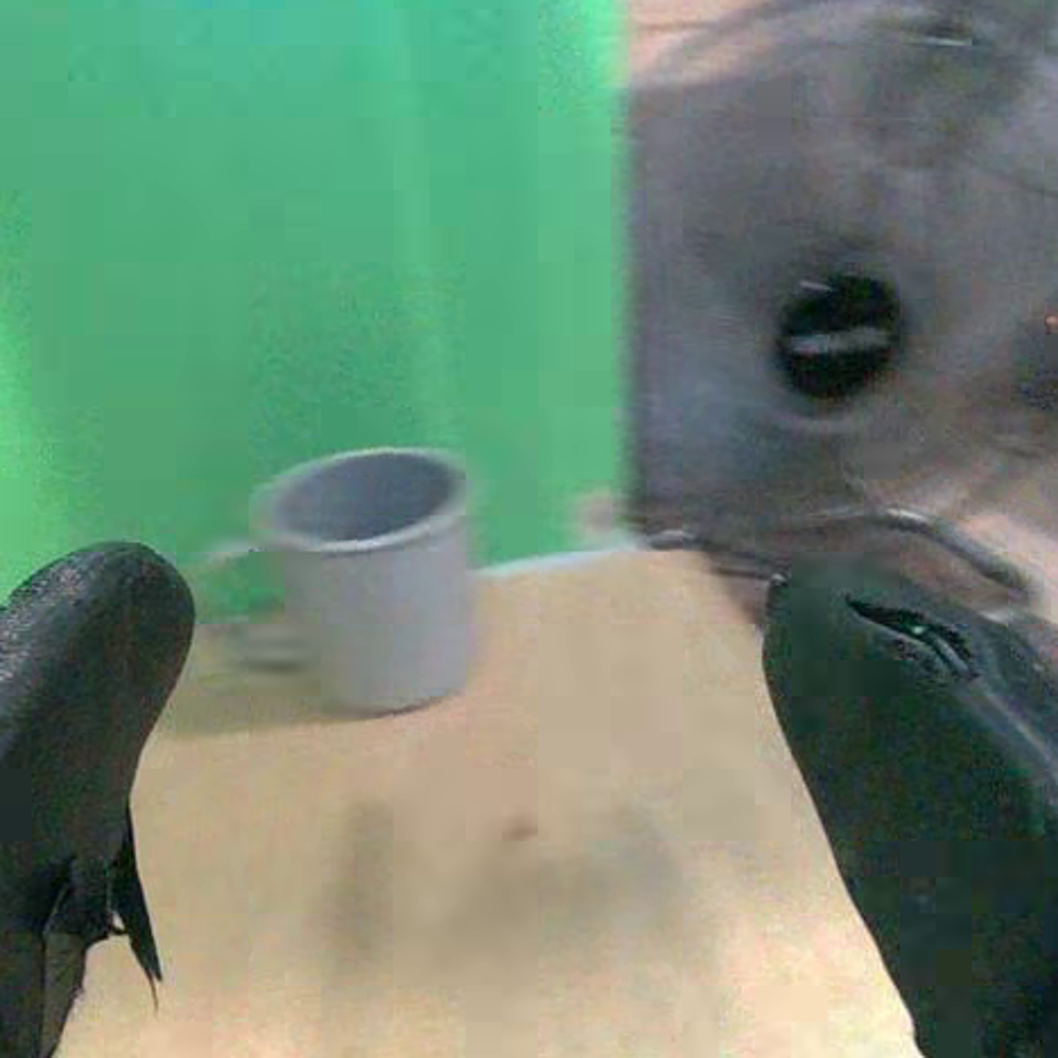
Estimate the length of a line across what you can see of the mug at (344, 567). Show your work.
Actual span ≈ 10.9 cm
Opposite edges: (337, 455), (353, 708)
Span in pixels = √((353 − 337)² + (708 − 455)²) = 254 px
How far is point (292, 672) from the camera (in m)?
0.402
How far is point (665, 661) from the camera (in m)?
0.371
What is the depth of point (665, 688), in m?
0.356
